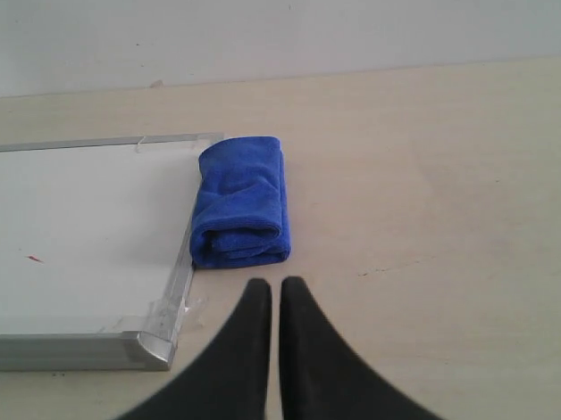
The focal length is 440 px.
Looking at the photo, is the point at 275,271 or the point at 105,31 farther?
the point at 105,31

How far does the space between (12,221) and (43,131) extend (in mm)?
203

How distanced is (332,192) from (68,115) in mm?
426

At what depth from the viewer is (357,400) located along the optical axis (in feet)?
0.219

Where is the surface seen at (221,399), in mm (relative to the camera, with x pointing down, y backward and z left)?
(28, -66, 9)

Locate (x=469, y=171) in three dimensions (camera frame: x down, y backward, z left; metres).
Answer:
(-0.039, -0.442, -0.189)

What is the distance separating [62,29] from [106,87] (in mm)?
98

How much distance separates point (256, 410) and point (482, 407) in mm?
247

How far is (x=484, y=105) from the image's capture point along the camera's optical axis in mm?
547

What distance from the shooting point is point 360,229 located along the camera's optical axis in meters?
0.390

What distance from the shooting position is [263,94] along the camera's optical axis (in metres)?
0.635

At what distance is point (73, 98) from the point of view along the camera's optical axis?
680 mm

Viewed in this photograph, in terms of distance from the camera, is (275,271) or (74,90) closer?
(275,271)

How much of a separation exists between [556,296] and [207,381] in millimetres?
322

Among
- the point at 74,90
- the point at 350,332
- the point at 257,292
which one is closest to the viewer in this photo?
the point at 257,292

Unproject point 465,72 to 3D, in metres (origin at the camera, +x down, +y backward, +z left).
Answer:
(-0.198, -0.631, -0.267)

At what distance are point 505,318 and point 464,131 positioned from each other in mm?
262

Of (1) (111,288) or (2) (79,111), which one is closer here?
(1) (111,288)

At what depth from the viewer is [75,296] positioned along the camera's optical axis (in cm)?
35.6

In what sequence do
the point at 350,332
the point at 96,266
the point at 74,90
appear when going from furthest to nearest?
the point at 74,90 → the point at 96,266 → the point at 350,332

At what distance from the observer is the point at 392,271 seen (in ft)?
1.143

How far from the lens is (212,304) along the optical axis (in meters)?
0.341

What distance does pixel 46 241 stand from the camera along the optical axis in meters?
0.414
